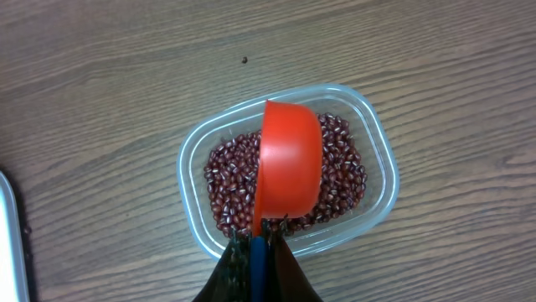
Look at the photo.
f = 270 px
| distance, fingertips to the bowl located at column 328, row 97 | 6.0 in |
